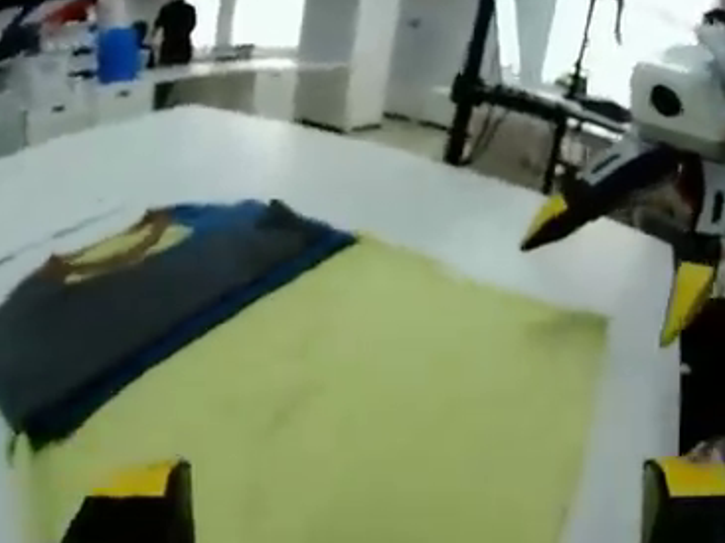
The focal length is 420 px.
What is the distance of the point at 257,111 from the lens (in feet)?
9.170

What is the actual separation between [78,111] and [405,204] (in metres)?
2.170

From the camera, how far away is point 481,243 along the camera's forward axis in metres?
0.421

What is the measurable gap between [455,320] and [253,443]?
0.169m

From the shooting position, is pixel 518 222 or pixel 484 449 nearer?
pixel 484 449

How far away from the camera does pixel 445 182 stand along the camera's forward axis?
58.4 cm

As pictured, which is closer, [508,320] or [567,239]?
[508,320]

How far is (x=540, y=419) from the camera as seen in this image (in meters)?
0.219

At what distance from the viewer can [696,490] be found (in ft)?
0.211

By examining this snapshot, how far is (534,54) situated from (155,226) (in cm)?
443.1

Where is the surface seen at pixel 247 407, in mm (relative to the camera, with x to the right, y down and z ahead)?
(-65, 75, 219)

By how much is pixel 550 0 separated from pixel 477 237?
14.530 ft

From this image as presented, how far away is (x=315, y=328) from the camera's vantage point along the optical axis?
283 mm

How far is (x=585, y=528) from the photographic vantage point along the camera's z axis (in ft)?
0.508

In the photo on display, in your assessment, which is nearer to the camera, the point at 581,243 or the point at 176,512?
the point at 176,512

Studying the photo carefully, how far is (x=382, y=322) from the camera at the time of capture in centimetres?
29.3

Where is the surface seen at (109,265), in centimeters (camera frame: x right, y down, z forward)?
(-22.0, -0.7, 31.5)

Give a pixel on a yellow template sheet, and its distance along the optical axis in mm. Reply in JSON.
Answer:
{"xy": [338, 417], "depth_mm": 218}
